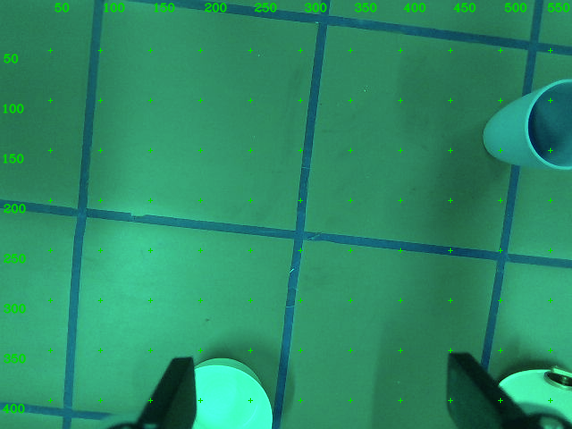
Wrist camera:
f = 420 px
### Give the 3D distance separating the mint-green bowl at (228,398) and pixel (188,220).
Approximately 0.215 m

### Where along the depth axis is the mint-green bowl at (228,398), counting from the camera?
Approximately 0.489 m

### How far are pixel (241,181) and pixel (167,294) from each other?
Approximately 0.156 m

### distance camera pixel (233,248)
Approximately 0.475 m

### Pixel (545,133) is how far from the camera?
Approximately 0.443 m

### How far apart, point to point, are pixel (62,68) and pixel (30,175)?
Approximately 0.124 m

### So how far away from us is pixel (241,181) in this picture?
Approximately 0.468 m

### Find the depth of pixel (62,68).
Approximately 0.453 m

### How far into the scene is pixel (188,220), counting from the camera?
Approximately 0.471 m

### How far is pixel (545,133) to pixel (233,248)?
Approximately 0.362 m

